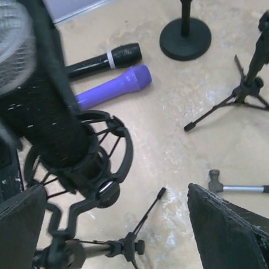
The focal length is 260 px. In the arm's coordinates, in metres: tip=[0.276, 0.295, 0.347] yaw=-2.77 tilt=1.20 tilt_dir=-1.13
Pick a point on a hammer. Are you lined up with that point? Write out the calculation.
Hammer: at (262, 189)
Where the gripper would land if it went straight down: (154, 228)
Error right in the image ≈ 0.183 m
Error up in the image ≈ 0.056 m
Image right, in the arm's axes = (cos(yaw), sin(yaw)) = (cos(-2.77), sin(-2.77)) = (-0.932, -0.363)
Image up, in the arm's axes = (-sin(yaw), cos(yaw)) = (0.363, -0.932)
Move = error right × image right + error up × image up = 0.183 × (-0.932, -0.363) + 0.056 × (0.363, -0.932) = (-0.150, -0.119) m
New position = tip + move = (0.276, 0.295) + (-0.150, -0.119) = (0.126, 0.176) m
Distance to move = √((-0.150)² + (-0.119)²) = 0.191 m
Lined up (within 0.02 m)? 0.191 ≥ 0.02, so no
